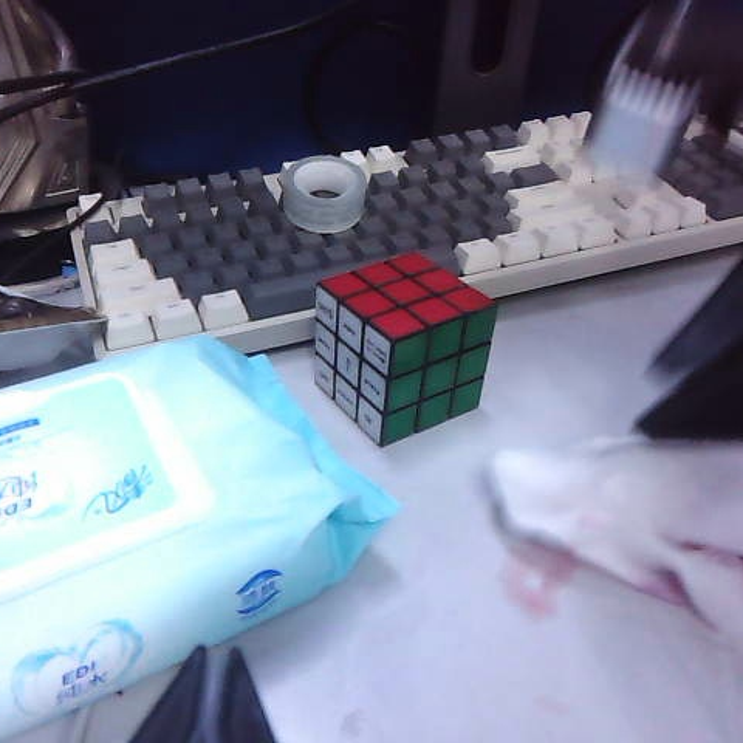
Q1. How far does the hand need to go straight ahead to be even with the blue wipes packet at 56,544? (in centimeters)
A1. 8.7 centimeters

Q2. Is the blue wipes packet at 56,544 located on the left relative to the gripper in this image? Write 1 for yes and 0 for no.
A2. 1

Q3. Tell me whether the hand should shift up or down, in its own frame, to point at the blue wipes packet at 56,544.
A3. down

